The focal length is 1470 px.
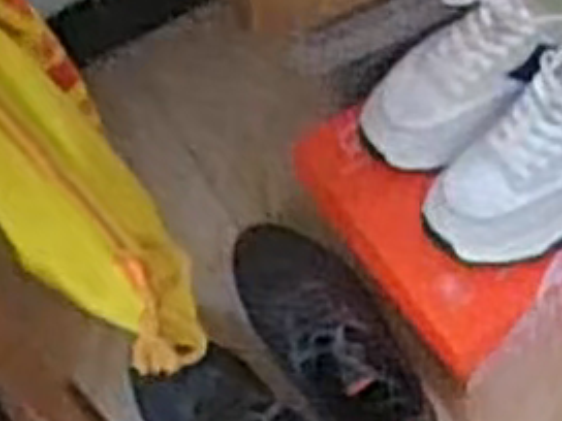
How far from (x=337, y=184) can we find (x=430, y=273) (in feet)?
0.40

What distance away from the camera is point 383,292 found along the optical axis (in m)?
1.22

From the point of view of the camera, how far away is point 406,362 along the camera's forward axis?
1240 mm

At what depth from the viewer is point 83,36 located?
147.4cm

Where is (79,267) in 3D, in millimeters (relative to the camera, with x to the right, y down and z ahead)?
(-119, 34, 907)

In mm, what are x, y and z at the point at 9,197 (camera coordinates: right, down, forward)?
(-153, -8, 869)

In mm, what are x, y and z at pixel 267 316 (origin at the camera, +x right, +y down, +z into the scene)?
(-11, 92, 1293)

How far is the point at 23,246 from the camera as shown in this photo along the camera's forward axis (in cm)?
89.0

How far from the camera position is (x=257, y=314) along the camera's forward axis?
129.5 cm

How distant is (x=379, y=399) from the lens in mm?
1228

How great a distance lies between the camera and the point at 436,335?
3.883 ft

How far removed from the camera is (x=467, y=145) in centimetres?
117.9

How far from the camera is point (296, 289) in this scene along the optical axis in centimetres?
130.2
